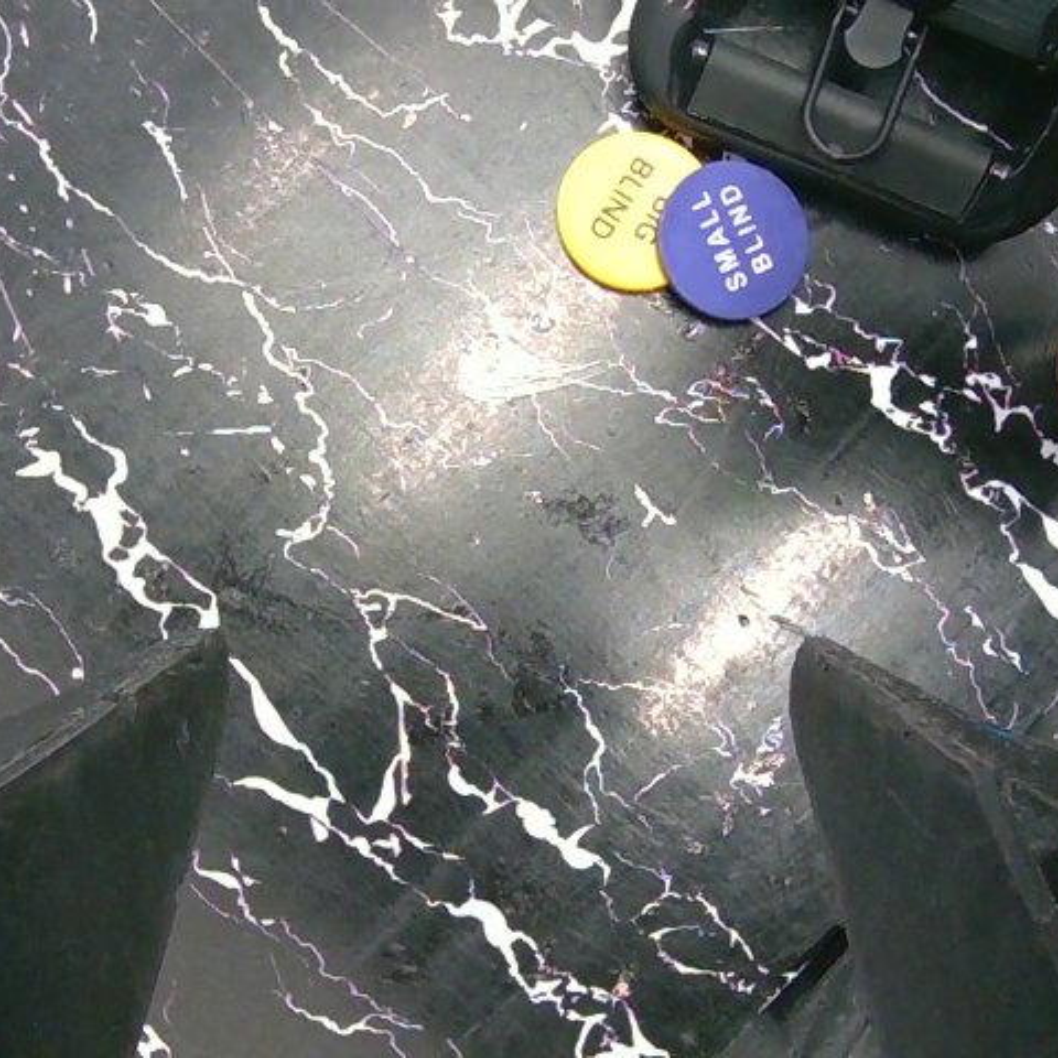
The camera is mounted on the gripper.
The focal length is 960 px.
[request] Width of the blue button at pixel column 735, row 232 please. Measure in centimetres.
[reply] That'd be about 4.7 cm.
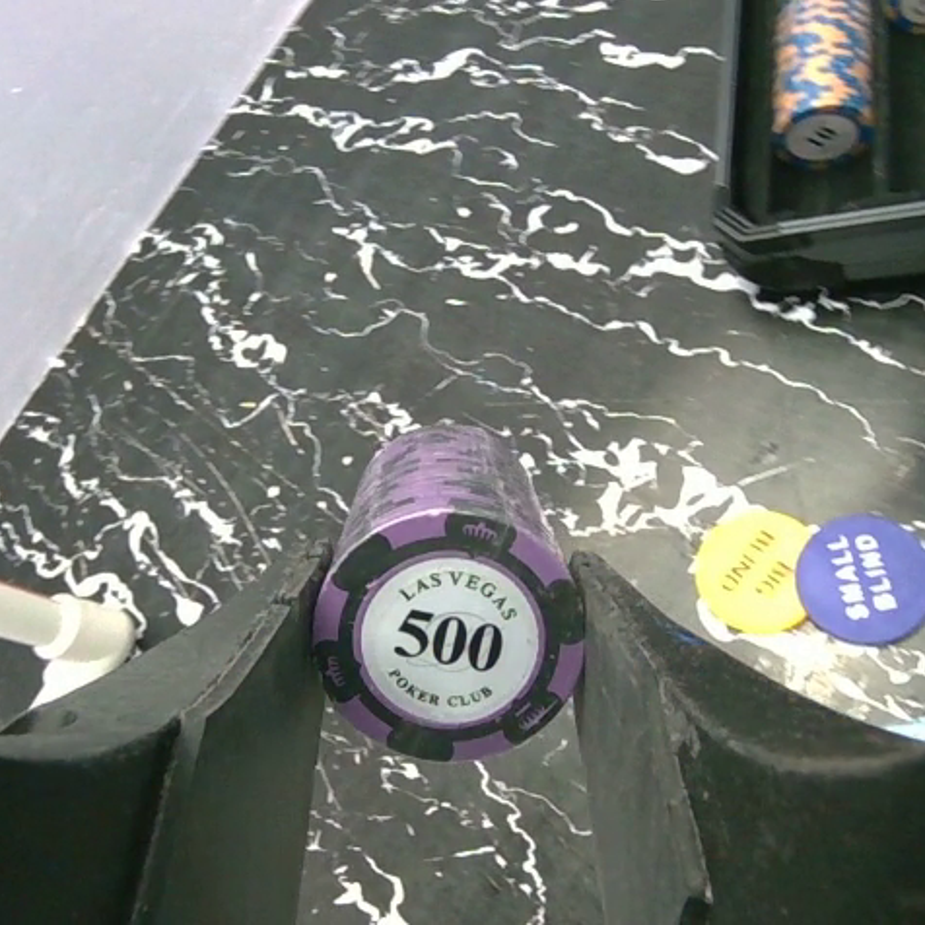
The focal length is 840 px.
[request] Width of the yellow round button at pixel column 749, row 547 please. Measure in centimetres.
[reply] That'd be about 3.7 cm.
